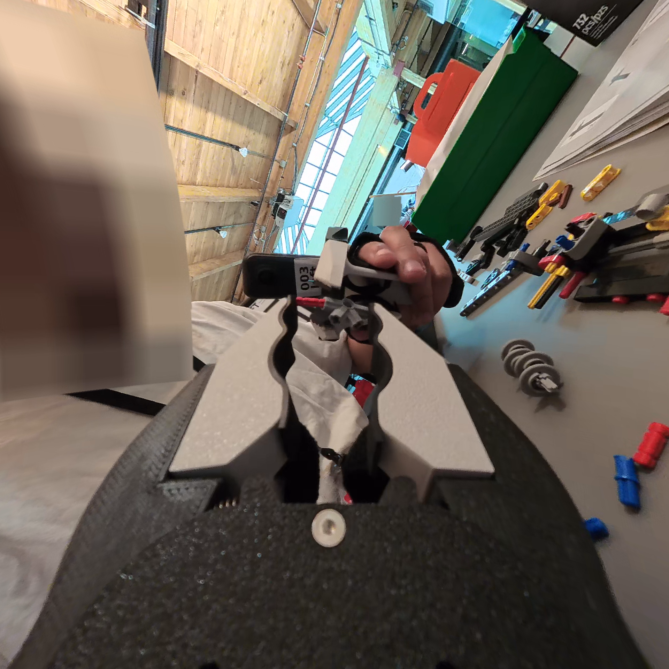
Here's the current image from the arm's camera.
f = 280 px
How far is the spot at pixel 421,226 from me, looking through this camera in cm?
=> 50.8
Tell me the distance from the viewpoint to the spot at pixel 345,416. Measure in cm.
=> 38.3
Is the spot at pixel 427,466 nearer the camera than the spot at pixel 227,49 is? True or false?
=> True.
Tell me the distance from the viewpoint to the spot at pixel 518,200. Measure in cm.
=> 32.8
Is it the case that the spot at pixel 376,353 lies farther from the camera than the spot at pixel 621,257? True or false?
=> False.
